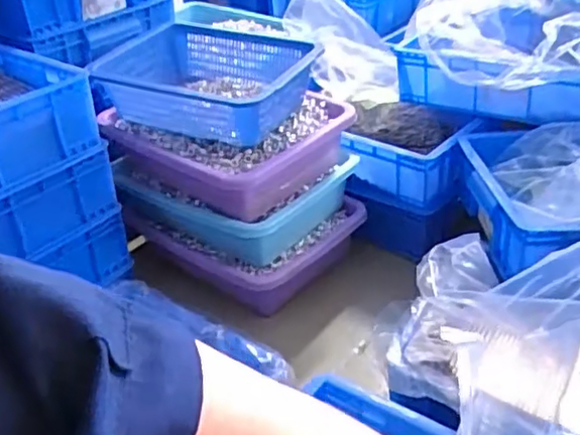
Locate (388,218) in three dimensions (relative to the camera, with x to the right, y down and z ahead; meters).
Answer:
(0.179, 0.001, 1.171)

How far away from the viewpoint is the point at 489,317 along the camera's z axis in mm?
746

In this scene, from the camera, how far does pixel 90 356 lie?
0.158 metres

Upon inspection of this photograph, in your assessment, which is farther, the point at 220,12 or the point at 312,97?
the point at 220,12

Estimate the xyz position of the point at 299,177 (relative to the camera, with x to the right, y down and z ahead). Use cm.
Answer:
(1.4, -6.3, 101.3)

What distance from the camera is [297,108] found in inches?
40.33

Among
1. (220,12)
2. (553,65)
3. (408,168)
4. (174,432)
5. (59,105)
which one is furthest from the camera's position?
(220,12)

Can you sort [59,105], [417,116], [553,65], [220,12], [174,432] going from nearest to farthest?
1. [174,432]
2. [59,105]
3. [553,65]
4. [417,116]
5. [220,12]

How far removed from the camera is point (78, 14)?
3.448 ft

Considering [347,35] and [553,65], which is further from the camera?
[347,35]

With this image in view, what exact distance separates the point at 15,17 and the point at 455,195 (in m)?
0.755

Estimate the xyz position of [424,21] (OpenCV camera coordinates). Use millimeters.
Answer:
(230, -337, 1103)

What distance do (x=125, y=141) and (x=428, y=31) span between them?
0.547m

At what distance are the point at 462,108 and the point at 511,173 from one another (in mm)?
213

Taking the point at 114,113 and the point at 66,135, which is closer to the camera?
the point at 66,135

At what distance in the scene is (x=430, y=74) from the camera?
46.17 inches

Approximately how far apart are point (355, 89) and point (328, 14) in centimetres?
16.2

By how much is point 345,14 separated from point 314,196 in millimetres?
467

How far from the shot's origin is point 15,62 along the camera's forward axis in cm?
93.8

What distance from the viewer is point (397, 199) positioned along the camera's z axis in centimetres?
114.4

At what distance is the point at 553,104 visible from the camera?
1.040 metres

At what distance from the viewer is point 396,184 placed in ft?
3.705

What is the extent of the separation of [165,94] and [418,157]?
432 mm
